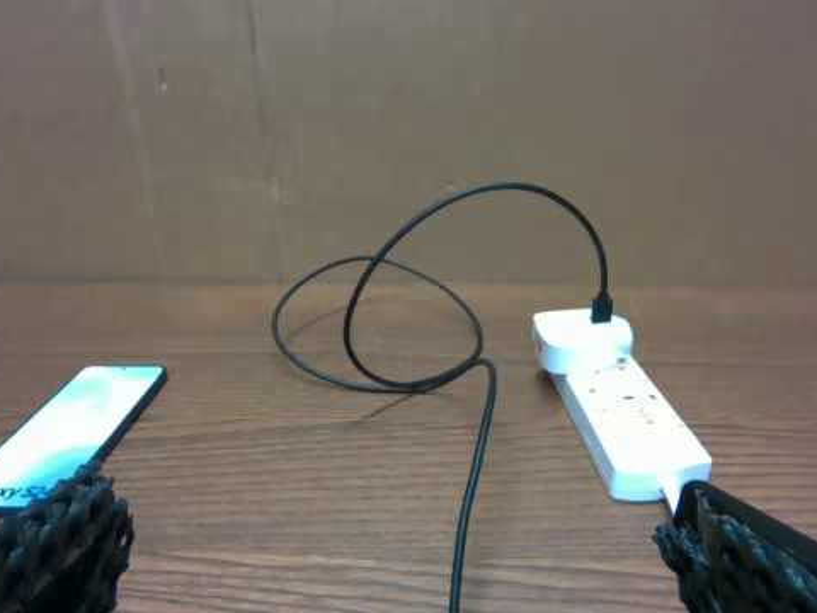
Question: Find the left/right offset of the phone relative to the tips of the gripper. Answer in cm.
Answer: 25 centimeters left

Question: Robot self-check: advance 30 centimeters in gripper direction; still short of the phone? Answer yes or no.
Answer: No

